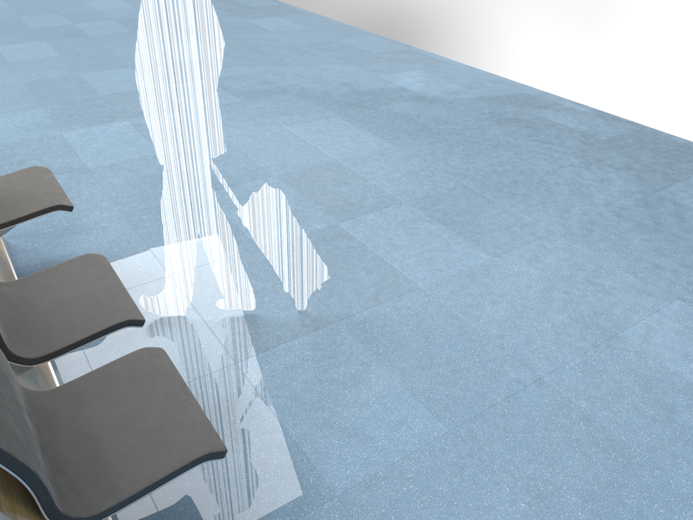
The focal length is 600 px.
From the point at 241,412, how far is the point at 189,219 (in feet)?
2.61

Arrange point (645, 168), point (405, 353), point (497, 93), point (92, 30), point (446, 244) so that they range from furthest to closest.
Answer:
1. point (92, 30)
2. point (497, 93)
3. point (645, 168)
4. point (446, 244)
5. point (405, 353)

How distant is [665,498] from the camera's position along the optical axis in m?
1.95

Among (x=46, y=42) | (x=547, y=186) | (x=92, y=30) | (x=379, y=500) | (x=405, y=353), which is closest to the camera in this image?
(x=379, y=500)

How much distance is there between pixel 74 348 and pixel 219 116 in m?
0.95

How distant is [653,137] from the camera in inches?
185

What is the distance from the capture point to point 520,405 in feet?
7.46

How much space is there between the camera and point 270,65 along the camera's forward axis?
20.1 feet

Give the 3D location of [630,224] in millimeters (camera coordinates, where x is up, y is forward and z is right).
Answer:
(207, 3496, 1654)

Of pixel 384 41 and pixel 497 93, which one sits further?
pixel 384 41

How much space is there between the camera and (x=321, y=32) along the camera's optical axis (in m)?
7.40

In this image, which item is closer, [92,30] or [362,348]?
[362,348]

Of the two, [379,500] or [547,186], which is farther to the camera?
[547,186]

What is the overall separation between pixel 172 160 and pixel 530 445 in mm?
1676

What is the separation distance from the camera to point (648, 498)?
6.39 feet

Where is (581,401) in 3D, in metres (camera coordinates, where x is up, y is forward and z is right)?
(-0.54, 2.30, 0.90)

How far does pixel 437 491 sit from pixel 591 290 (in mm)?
1453

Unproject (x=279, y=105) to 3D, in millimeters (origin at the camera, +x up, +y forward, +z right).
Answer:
(1313, 5096, -572)

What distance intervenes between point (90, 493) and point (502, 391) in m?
1.51

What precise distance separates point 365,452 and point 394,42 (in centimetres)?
599

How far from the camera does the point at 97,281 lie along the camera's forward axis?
85.7 inches

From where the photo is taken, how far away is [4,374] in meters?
1.50

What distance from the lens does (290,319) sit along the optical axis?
8.78 feet
